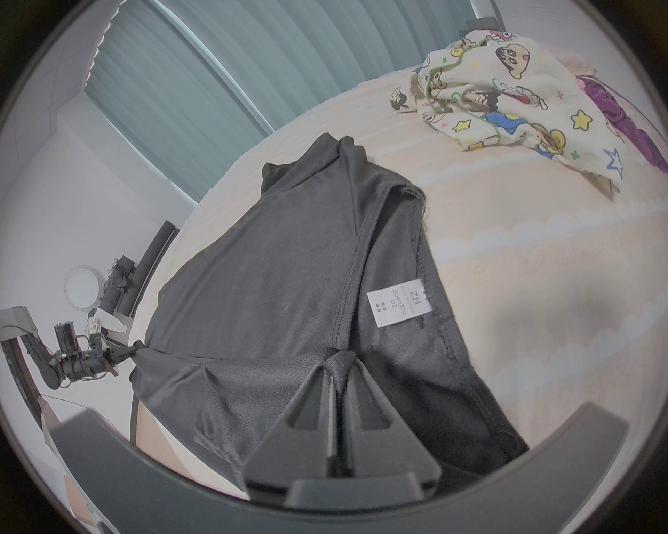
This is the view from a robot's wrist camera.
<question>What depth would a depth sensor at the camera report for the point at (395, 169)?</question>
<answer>About 0.162 m.</answer>
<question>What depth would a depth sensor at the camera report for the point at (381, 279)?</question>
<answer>About 0.109 m.</answer>
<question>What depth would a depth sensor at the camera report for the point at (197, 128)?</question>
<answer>About 1.162 m.</answer>
